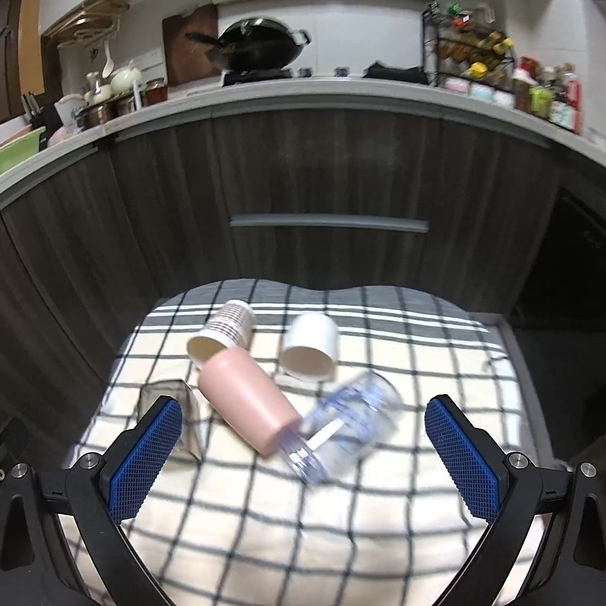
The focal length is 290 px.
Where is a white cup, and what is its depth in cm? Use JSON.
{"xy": [310, 348], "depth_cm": 32.0}
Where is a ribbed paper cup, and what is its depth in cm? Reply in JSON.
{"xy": [223, 330], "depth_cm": 34.5}
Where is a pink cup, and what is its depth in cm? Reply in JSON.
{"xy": [247, 406], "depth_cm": 27.7}
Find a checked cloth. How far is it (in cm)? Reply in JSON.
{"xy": [346, 511], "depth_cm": 24.5}
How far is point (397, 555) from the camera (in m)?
0.201
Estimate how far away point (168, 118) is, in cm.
61.6
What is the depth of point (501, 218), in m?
0.706
